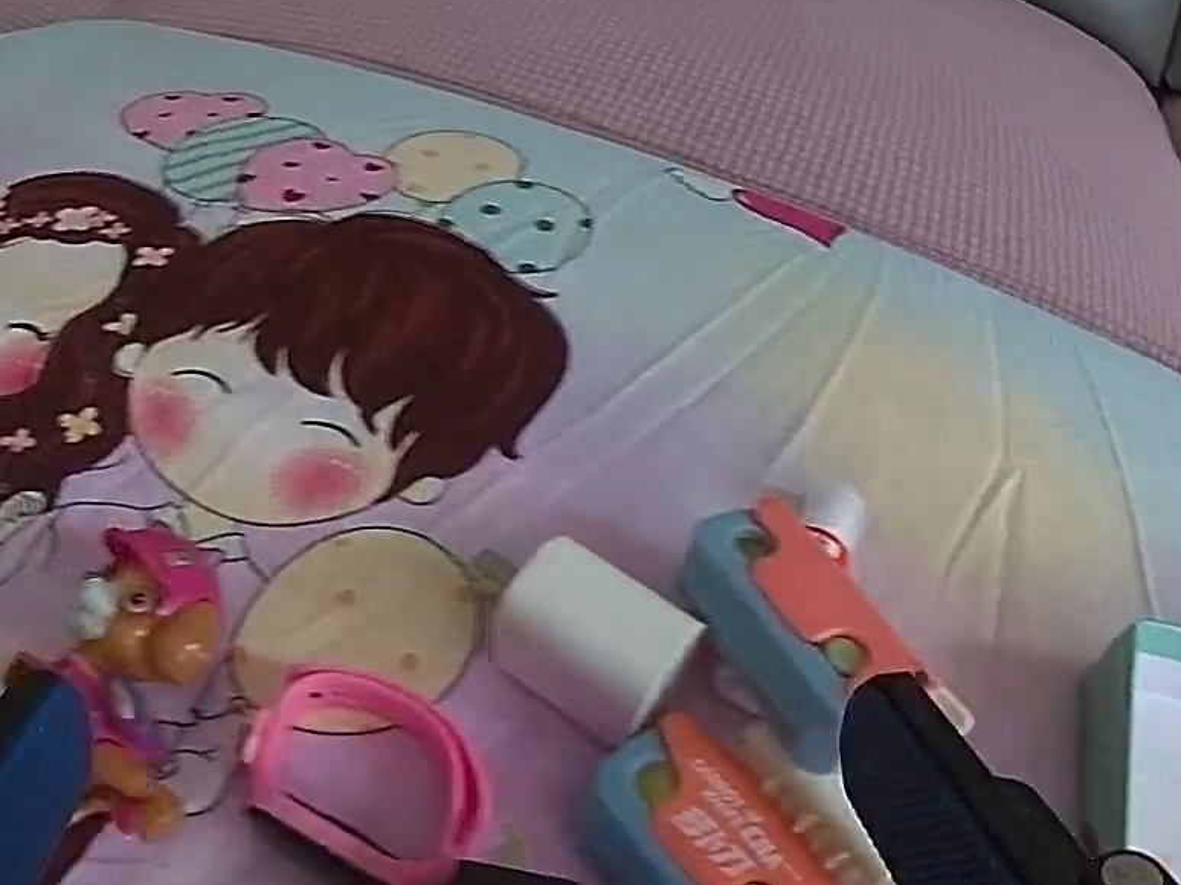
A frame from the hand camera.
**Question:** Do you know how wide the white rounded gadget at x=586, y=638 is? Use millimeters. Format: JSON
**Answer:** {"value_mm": 43}

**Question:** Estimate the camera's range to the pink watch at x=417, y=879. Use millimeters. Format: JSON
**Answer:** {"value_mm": 183}

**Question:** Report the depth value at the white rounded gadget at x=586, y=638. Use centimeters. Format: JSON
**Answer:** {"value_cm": 20.5}

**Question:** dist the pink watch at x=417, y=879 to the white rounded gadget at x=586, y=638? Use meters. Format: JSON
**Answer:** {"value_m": 0.066}

